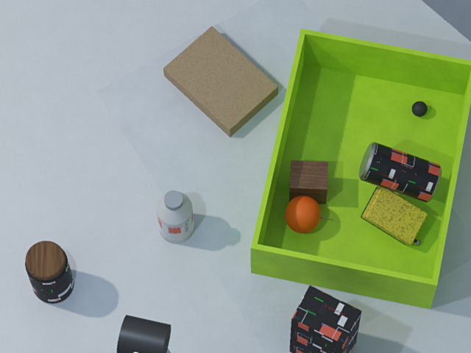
- Is the box near <221, 81> more than 1 m from where the picture was taken?
- yes
- how far apart the surface at <96, 34> and the can near <399, 172>
- 0.61 m
- Checking: how far is the can near <399, 172> from my camera right now?
- 2.86 m
- If I'm looking through this camera, how far away is the jar near <49, 272>?
- 2.80 m
- How far away from the viewer does the bottle near <175, 217> sit?
- 2.86 m
- How far is the surface at <415, 277> from where the picture was taken?
- 2.80 m
